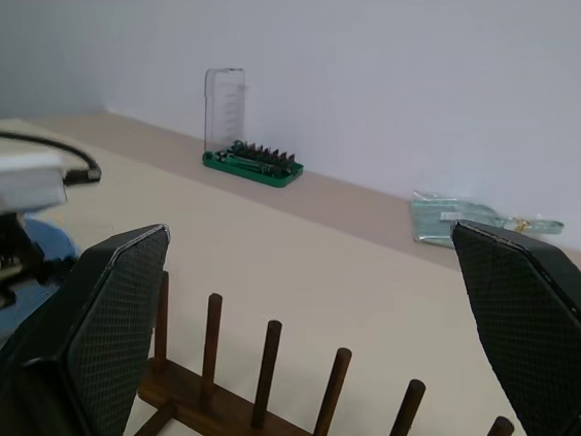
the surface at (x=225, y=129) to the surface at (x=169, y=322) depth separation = 0.399 meters
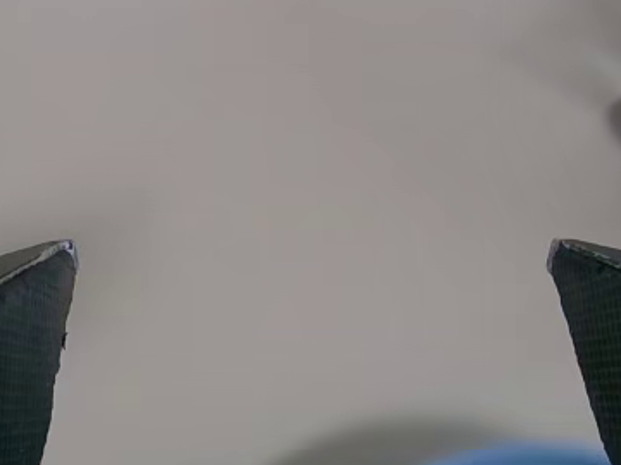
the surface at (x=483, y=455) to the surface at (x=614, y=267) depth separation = 0.097 meters
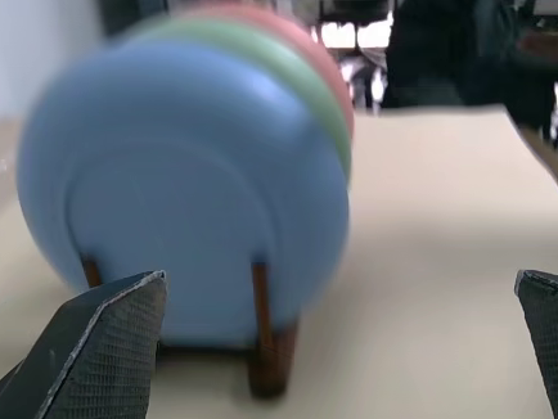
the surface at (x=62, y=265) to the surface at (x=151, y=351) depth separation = 0.199 meters
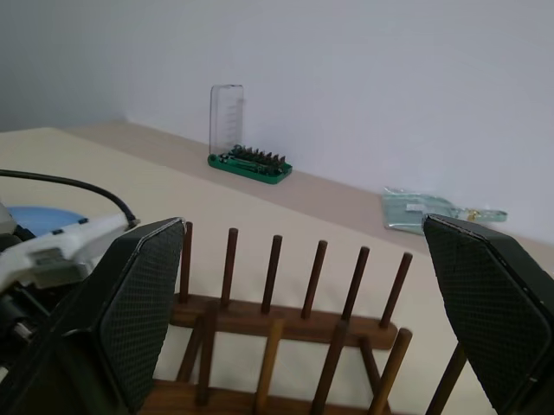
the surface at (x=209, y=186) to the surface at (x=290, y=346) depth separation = 0.305 meters
